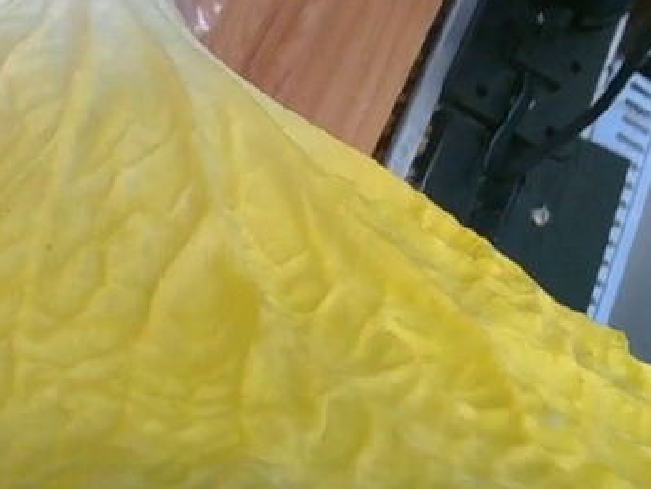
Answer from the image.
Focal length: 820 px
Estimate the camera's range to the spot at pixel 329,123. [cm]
Around 37.4 centimeters.
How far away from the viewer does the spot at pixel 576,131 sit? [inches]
Estimated at 15.8 inches.
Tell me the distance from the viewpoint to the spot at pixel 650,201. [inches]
About 16.9 inches.
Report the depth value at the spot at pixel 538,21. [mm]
419 millimeters or so.
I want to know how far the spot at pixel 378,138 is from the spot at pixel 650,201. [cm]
My estimate is 14.7 centimeters.
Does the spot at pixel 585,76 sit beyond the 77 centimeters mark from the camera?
no
